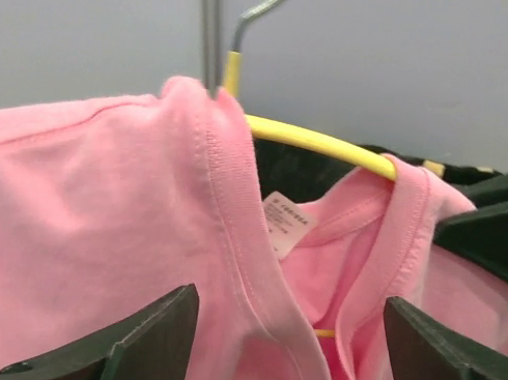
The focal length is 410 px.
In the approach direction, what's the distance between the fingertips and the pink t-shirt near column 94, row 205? approximately 0.033 m
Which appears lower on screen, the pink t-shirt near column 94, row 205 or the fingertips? the fingertips
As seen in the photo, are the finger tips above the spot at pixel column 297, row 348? yes
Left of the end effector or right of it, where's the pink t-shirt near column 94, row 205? left
